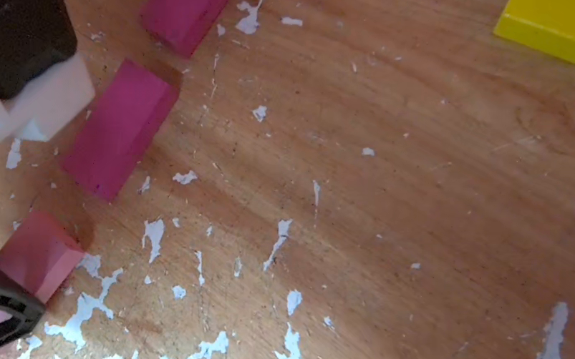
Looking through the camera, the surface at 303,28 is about 23.5 cm away.
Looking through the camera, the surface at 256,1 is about 24.3 cm away.
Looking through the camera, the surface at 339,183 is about 21.5 cm away.
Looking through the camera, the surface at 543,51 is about 21.2 cm away.
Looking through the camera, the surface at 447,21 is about 22.4 cm away.
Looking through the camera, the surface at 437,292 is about 19.8 cm away.
